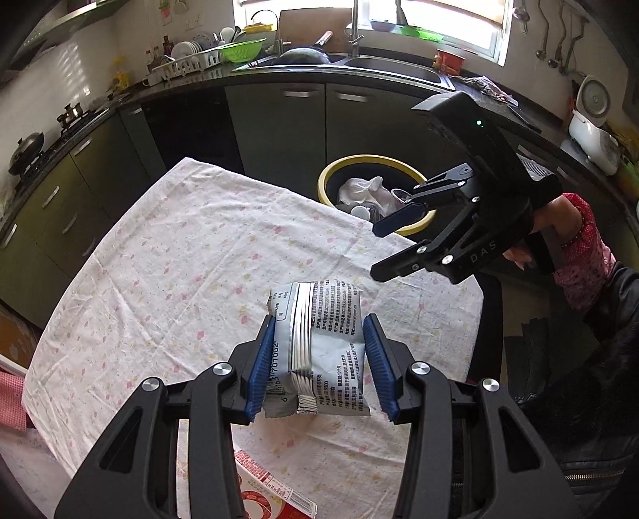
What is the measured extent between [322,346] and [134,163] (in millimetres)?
1718

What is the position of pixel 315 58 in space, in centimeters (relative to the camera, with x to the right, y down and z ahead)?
(-0.6, -77.8, 69.1)

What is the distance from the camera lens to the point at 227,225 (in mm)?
332

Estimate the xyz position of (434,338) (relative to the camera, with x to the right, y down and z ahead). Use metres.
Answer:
(0.127, 0.082, 0.237)

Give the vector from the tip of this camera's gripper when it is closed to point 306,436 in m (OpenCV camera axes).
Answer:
(-0.009, 0.126, 0.057)

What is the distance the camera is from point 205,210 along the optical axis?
35.2cm

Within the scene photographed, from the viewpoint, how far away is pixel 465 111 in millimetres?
105

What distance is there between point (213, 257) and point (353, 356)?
0.25m

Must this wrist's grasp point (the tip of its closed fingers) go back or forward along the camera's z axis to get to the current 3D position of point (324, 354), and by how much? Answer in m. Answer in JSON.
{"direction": "back", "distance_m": 0.029}

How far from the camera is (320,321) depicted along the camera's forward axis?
0.379 ft

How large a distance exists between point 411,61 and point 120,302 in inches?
52.16

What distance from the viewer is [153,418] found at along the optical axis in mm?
49

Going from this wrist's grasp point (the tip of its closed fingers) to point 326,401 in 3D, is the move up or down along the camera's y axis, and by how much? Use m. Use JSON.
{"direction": "down", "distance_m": 0.024}

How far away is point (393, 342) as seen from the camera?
9.5cm

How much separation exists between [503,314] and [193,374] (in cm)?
129.3

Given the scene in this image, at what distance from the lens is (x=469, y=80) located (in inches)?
24.61

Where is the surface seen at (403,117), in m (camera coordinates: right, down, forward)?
(0.264, -0.446, 0.621)

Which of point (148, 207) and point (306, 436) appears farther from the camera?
point (148, 207)

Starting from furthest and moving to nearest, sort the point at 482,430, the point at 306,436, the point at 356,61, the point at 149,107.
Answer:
1. the point at 149,107
2. the point at 356,61
3. the point at 306,436
4. the point at 482,430

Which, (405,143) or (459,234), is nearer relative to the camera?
(459,234)

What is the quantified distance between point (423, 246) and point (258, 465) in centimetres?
24.1

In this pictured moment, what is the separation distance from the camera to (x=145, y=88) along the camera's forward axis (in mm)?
931

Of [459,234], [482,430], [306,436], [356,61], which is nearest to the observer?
[482,430]

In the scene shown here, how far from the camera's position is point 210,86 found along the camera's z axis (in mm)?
700

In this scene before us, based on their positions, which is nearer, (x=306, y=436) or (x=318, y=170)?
(x=306, y=436)

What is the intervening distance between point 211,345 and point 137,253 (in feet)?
0.68

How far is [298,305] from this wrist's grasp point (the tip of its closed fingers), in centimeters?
1.9
